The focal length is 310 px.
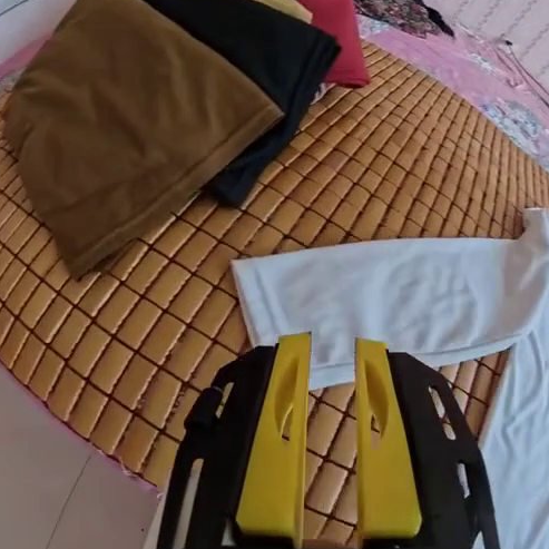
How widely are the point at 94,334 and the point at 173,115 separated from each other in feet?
0.634

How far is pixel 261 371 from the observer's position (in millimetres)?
98

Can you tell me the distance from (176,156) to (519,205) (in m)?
0.511

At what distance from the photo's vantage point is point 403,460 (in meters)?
0.062

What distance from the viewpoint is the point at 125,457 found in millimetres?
191

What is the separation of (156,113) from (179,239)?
118 mm

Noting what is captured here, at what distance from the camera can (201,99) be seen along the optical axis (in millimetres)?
266

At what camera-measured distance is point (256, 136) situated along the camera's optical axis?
0.930ft

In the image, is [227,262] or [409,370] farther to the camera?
[227,262]

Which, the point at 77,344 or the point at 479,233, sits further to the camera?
the point at 479,233

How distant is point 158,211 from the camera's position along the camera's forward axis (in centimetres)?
27.2

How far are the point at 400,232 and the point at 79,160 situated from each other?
1.068 feet

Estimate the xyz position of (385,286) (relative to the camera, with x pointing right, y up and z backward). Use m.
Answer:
(0.105, -0.010, -0.285)

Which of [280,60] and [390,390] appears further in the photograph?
[280,60]

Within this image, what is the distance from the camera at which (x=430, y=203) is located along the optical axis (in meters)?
0.360

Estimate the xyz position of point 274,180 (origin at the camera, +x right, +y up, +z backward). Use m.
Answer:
(-0.002, 0.097, -0.324)

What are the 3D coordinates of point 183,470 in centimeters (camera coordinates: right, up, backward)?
(-2.5, -4.8, -6.9)

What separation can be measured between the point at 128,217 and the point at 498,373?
39.3 cm

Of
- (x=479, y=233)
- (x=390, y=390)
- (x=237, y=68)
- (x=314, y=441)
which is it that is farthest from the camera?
(x=479, y=233)

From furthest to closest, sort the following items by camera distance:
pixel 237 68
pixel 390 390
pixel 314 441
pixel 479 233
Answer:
pixel 479 233 > pixel 237 68 > pixel 314 441 > pixel 390 390

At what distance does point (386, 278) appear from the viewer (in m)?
0.289

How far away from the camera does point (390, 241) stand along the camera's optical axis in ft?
1.020

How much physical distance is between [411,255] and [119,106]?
1.045 feet
